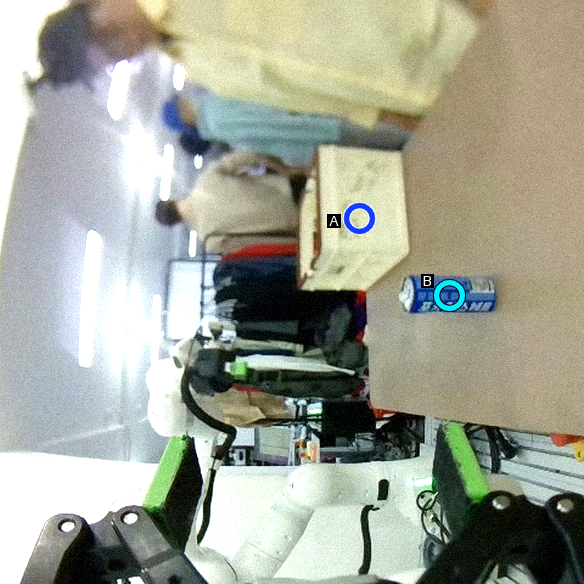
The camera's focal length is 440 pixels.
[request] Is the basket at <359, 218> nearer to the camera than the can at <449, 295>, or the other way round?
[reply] Of the can at <449, 295> and the basket at <359, 218>, nearest the camera position is the can.
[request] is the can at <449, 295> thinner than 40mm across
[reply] No
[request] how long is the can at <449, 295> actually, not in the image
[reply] Measured along its longest side, the can at <449, 295> is about 137mm.
